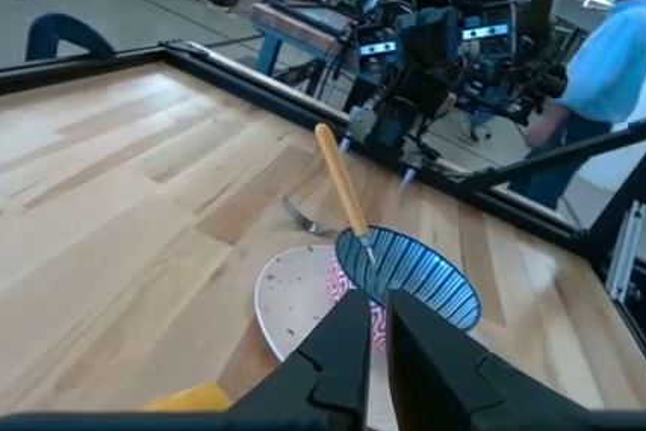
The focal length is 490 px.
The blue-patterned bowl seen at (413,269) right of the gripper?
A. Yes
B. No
A
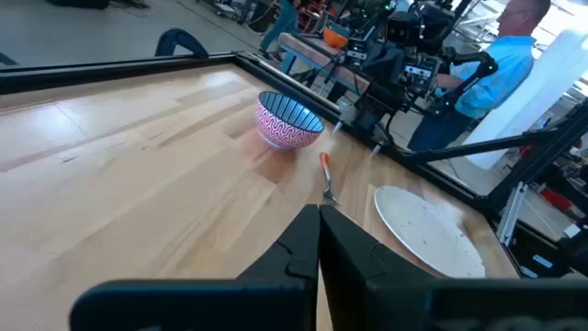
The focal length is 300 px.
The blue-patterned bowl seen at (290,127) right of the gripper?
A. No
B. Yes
A
